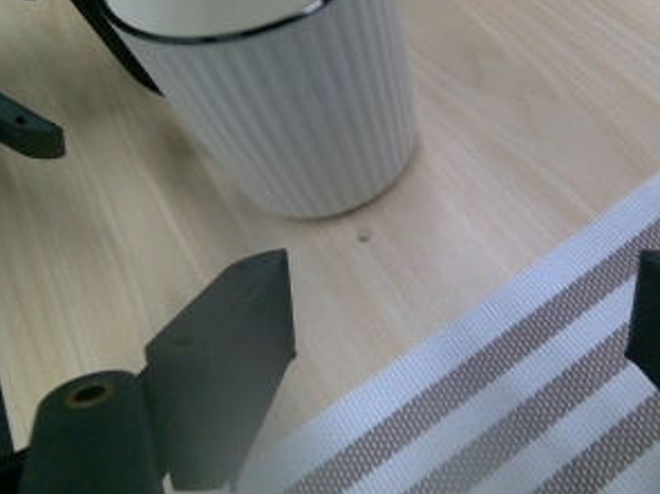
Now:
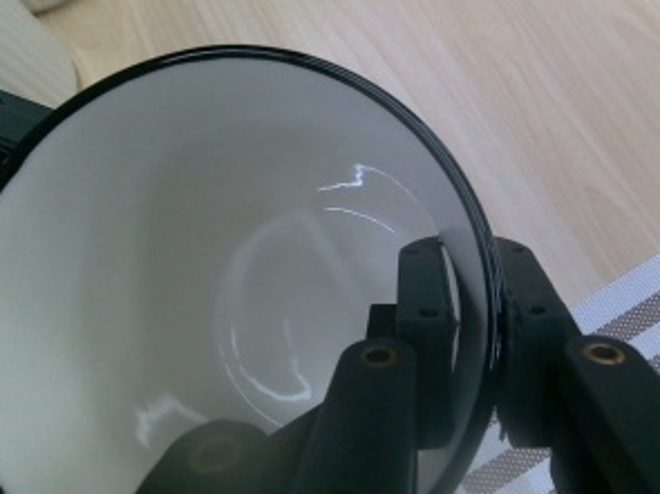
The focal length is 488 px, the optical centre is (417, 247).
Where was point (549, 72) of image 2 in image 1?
out of view
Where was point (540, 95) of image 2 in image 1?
out of view
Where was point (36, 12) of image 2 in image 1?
out of view
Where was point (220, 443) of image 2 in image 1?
on the gripper
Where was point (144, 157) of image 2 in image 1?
out of view
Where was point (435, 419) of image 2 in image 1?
on the gripper
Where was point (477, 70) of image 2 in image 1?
out of view
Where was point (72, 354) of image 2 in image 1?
out of view
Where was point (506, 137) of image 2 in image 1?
out of view
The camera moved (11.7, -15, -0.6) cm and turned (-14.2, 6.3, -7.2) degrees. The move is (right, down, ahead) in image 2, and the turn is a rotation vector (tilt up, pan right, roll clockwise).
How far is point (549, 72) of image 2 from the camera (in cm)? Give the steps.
Same point in image 1: out of view, so can't triangulate
Depth ≈ 24.7 cm
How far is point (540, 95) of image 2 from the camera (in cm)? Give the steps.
Same point in image 1: out of view, so can't triangulate
Depth ≈ 24.4 cm
